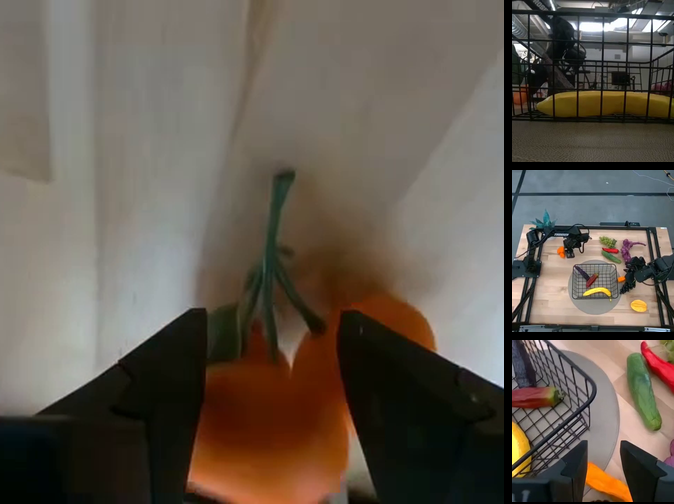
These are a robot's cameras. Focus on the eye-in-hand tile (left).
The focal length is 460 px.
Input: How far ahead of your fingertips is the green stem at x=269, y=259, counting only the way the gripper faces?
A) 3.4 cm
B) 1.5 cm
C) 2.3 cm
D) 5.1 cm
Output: A) 3.4 cm
